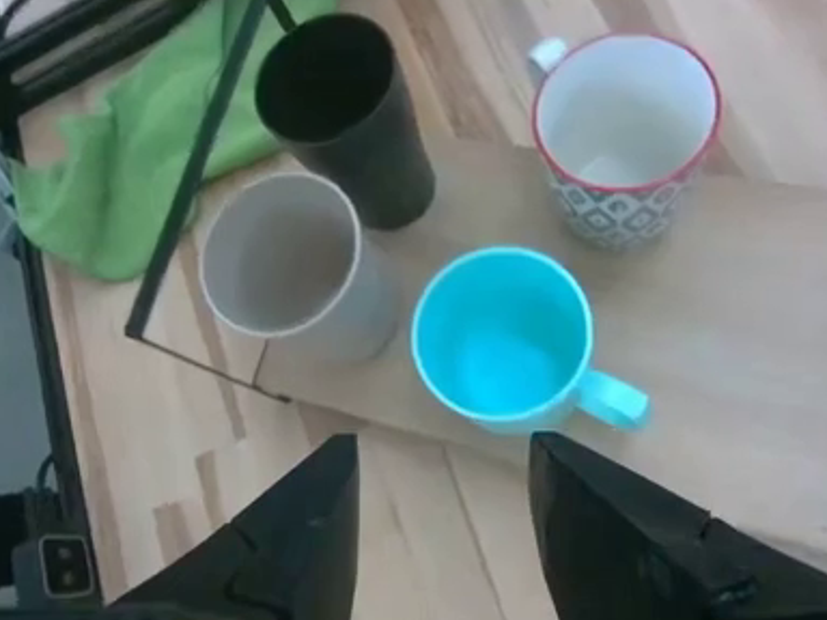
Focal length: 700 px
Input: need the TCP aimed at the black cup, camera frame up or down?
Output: up
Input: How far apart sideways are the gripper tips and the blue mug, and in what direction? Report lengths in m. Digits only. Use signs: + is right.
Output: 0.059
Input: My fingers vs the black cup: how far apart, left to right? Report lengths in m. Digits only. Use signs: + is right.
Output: -0.036
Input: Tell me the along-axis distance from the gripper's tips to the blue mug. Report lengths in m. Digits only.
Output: 0.283
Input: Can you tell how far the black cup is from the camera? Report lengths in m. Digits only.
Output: 0.404
